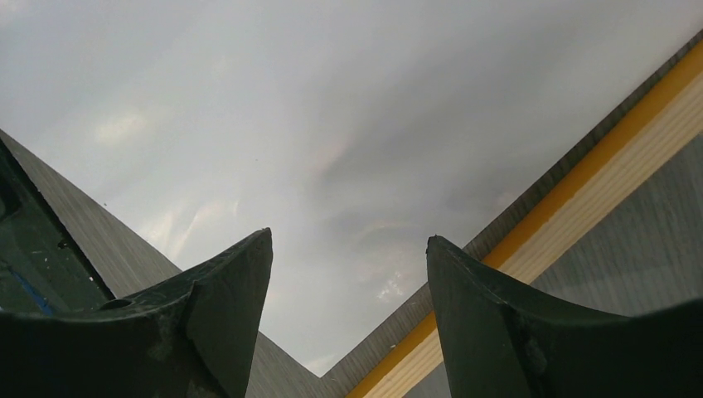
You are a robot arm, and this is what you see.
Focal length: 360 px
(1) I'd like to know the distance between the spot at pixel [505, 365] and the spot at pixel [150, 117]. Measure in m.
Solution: 0.199
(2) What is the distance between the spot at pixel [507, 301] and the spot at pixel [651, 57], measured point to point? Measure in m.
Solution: 0.119
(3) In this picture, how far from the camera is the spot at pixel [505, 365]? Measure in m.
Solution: 0.072
